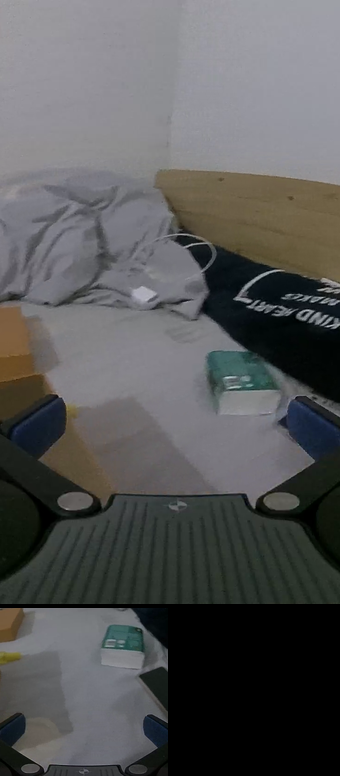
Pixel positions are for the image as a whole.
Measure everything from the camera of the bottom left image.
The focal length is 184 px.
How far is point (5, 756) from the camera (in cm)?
6.2
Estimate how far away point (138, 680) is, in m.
0.38
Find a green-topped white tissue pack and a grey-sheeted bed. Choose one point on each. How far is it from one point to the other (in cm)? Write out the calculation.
Green-topped white tissue pack: pixel (122, 647), depth ≈ 39.7 cm
Grey-sheeted bed: pixel (86, 635), depth ≈ 56.3 cm
Gap in the image plane ≈ 9.7 cm
Depth gap = 56.3 - 39.7 = 16.6 cm
Distance = sqrt(gap in the image plane^2 + depth gap^2) = sqrt(9.7^2 + 16.6^2) = 19.2 cm
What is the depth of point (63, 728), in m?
0.30
